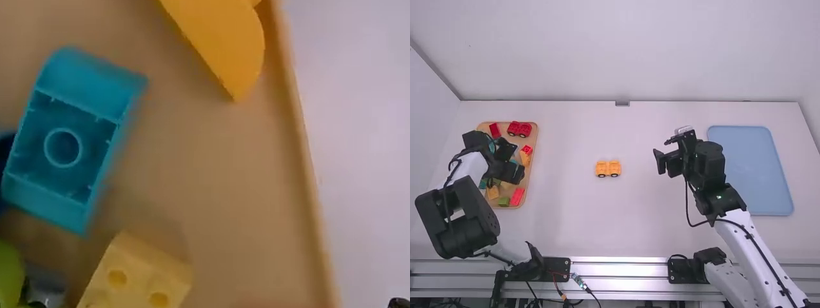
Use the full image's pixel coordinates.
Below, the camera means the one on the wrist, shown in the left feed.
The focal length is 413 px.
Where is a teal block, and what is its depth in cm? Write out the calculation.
Pixel: (69, 131)
Opposite edges: (36, 217), (100, 59)
Size in pixels = √((100 - 36)² + (217 - 59)²) = 170 px
True size ≈ 5.9 cm
Distance from the camera = focal length × true size / size in pixels = 413 × 5.9 / 170 = 14.3 cm
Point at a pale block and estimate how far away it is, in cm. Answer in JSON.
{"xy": [130, 302], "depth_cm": 14.5}
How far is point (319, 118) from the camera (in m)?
0.15
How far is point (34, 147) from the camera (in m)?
0.14
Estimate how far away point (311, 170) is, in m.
0.15
